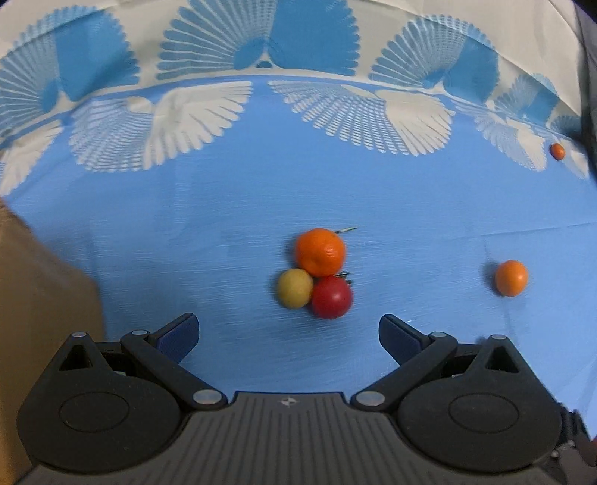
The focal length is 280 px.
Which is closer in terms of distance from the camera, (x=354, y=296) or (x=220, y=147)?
(x=354, y=296)

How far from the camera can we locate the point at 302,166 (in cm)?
26.2

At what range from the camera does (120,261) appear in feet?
0.680

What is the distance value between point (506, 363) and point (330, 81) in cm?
37.6

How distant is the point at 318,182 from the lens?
0.838ft

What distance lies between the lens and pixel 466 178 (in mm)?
285

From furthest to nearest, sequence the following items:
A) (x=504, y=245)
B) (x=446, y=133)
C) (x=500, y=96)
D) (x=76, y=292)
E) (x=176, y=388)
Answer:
(x=500, y=96) > (x=446, y=133) > (x=504, y=245) > (x=76, y=292) > (x=176, y=388)

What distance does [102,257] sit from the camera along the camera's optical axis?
207mm

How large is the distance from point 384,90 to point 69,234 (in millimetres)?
436

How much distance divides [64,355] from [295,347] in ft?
0.504

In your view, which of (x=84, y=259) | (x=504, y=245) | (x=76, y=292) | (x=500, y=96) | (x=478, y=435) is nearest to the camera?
(x=478, y=435)

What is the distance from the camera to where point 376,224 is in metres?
0.242

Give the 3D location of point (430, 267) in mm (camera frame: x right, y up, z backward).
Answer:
(125, -16, -228)

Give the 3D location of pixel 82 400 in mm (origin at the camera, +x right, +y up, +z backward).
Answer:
(-52, -37, -46)

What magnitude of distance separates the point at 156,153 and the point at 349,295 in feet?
0.770

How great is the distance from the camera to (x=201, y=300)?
0.201 metres

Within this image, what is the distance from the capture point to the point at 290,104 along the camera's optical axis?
30.0 cm

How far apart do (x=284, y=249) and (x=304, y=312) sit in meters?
0.053

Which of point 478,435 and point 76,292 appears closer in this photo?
point 478,435

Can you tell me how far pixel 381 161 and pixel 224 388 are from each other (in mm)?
261

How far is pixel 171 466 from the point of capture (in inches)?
1.41

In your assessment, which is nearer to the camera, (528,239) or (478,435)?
(478,435)

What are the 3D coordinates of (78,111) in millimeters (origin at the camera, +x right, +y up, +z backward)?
(-298, 194, -266)
